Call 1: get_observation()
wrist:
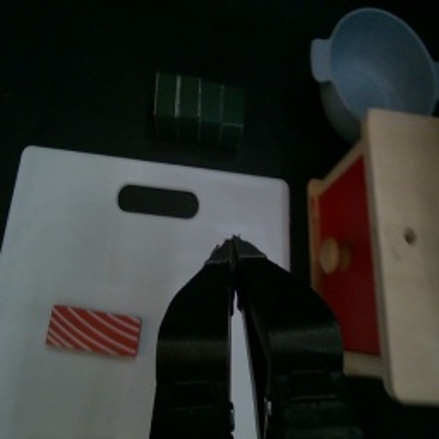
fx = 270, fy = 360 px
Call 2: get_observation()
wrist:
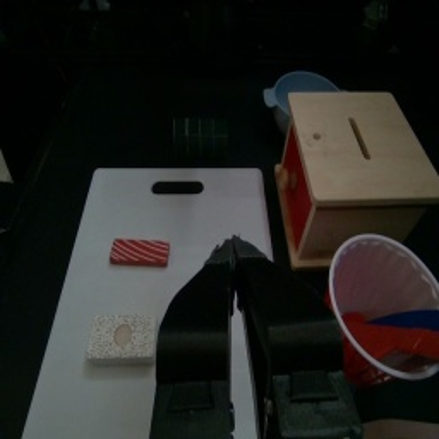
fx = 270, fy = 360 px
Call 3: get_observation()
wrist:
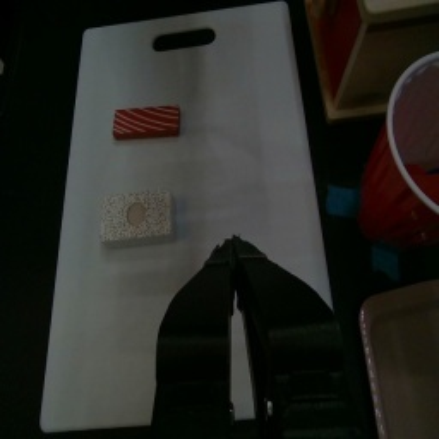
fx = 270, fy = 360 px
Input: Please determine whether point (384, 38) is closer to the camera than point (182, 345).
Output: nope
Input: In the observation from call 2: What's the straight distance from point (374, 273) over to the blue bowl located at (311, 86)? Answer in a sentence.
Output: Taking depth into account, point (374, 273) and the blue bowl located at (311, 86) are 296 millimetres apart.
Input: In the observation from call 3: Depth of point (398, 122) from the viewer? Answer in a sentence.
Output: Point (398, 122) has a depth from the camera of 217 millimetres.
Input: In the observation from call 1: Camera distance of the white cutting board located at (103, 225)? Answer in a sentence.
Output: Relative to the camera, the white cutting board located at (103, 225) sits at a depth of 248 millimetres.
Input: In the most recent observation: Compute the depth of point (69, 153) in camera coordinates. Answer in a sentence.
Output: The photo places point (69, 153) at a depth of 305 millimetres.
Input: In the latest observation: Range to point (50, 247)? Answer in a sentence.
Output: The z-distance from the camera to point (50, 247) is 274 millimetres.
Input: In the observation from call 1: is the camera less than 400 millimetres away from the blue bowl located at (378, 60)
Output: yep
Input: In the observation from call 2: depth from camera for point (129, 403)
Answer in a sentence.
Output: The photo places point (129, 403) at a depth of 270 millimetres.
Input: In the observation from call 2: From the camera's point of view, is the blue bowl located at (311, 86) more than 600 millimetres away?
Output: nope
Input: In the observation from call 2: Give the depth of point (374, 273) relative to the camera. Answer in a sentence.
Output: From where the picture was taken, point (374, 273) is about 277 millimetres away.
